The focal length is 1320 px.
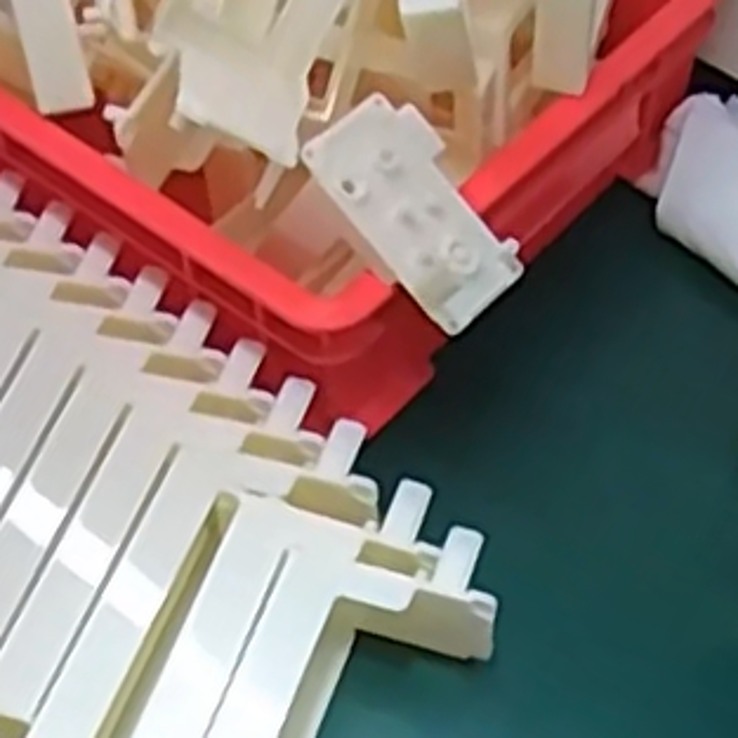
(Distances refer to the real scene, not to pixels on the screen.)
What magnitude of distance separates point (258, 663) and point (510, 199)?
19.3 cm

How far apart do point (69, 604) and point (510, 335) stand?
0.703 ft

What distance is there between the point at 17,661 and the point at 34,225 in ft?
0.596

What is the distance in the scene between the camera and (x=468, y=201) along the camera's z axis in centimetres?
47.4

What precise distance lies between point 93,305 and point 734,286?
261 millimetres

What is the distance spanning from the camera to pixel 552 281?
56.3cm

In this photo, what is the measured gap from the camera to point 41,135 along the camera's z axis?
516 millimetres

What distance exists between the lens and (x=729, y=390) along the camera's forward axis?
1.726ft

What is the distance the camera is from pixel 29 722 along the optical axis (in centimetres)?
39.8

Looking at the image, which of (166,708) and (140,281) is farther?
(140,281)

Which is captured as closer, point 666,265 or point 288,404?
point 288,404

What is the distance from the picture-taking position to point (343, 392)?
0.506 metres

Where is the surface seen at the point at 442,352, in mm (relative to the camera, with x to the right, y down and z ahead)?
(29, -6, 535)

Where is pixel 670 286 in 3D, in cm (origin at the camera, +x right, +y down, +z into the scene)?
(12.8, -3.5, 55.9)

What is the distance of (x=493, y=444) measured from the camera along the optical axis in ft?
1.673

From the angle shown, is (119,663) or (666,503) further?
(666,503)

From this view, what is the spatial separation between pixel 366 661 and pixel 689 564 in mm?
125

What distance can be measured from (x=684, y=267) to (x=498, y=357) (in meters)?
0.096

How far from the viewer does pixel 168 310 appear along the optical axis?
0.494 m

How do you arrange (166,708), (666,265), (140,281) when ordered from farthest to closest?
(666,265) → (140,281) → (166,708)

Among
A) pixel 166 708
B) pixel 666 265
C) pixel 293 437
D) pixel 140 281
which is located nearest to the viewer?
pixel 166 708

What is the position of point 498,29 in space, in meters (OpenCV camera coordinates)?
(0.048, -0.124, 0.499)

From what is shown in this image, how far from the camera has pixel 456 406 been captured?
0.520 meters
